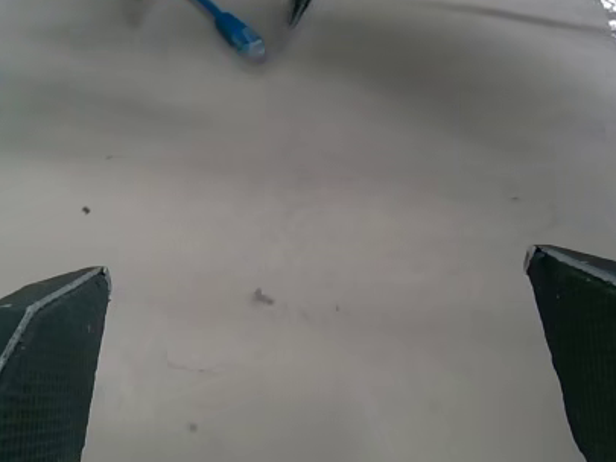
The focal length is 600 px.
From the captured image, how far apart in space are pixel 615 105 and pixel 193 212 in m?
0.193

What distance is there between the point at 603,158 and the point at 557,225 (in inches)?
1.90

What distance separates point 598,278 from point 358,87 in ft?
0.653

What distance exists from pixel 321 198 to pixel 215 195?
0.040m

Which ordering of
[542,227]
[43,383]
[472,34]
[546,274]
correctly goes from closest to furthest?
[43,383]
[546,274]
[542,227]
[472,34]

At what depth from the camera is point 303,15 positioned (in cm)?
30.1

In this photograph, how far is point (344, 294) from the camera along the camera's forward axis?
0.196m

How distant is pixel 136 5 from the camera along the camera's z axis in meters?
0.297

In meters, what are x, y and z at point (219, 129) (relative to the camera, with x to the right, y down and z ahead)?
(-0.037, -0.042, 0.247)

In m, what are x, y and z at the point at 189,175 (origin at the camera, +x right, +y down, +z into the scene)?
(-0.046, -0.021, 0.229)

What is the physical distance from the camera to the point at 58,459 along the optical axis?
0.073m

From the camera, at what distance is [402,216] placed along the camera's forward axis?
220 millimetres

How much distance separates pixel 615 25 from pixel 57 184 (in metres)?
0.285

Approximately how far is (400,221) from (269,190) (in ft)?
0.162

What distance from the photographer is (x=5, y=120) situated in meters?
0.238

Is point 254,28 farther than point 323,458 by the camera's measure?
Yes

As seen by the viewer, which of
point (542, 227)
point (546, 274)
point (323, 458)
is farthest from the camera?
point (542, 227)

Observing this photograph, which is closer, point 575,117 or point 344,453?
point 344,453

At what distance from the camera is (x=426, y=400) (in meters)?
0.171

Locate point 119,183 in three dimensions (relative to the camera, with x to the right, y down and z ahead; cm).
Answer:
(-7.1, -1.8, 22.3)

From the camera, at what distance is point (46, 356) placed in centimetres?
7.1

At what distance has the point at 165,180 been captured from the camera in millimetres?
226
